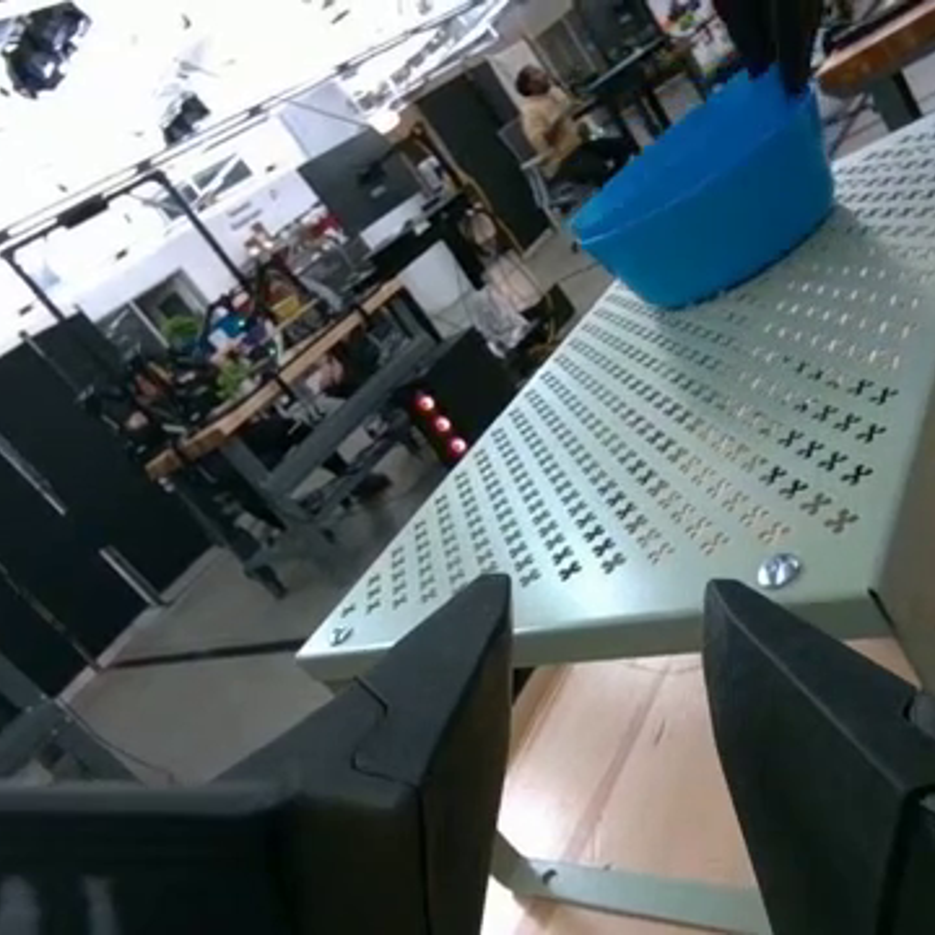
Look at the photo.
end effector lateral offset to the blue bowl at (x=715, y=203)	right by 5.6 cm
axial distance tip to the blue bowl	25.0 cm
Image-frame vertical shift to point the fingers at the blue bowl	up
